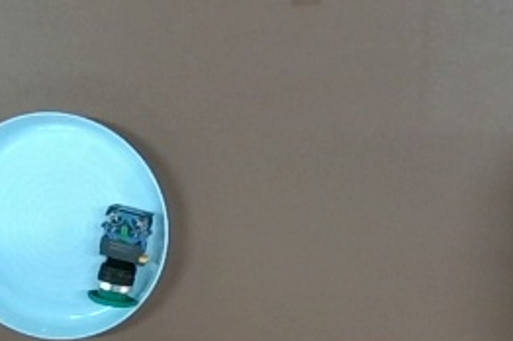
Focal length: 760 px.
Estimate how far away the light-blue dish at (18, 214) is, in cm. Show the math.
Physical span: about 18.4 cm
Opposite edges: (55, 112), (55, 340)
Span in pixels = 340 - 112 = 228 px
Distance from the camera = focal length * physical span / span in pixels = 760 * 18.4 / 228 = 61.3 cm
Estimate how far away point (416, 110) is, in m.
0.593
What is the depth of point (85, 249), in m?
0.620
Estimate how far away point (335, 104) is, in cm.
59.5
